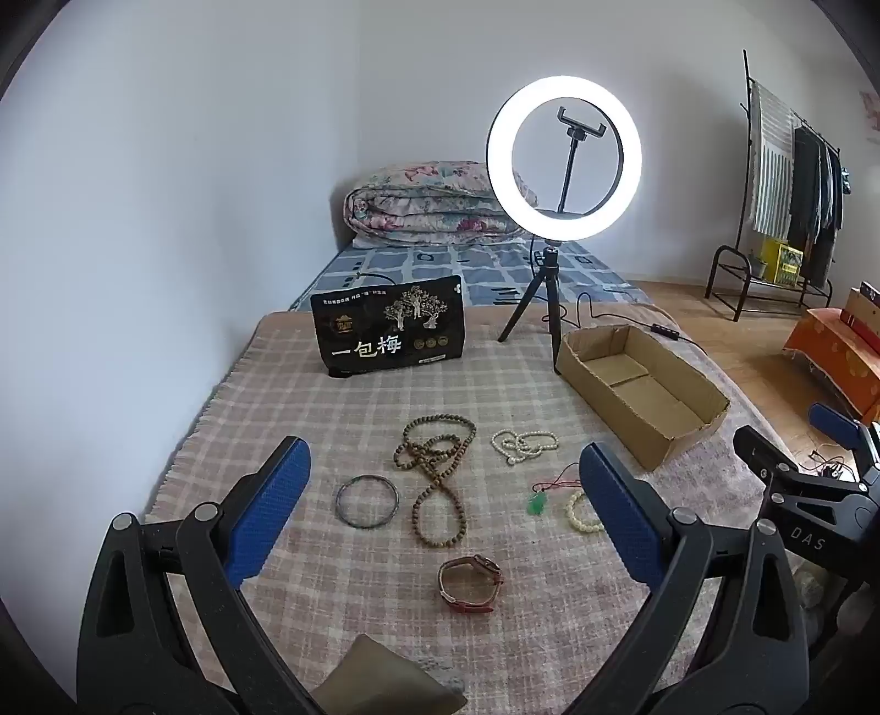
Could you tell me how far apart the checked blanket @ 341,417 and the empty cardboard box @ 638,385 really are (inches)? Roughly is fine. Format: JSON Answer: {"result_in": 18}
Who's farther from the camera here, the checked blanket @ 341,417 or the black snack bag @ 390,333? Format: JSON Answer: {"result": "black snack bag"}
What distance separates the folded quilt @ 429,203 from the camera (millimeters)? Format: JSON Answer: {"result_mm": 1200}
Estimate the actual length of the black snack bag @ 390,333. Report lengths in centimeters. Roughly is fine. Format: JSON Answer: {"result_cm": 24}
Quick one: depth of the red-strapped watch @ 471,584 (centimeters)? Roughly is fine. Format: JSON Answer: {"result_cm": 26}
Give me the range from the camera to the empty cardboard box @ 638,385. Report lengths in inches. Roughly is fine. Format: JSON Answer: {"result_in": 19}
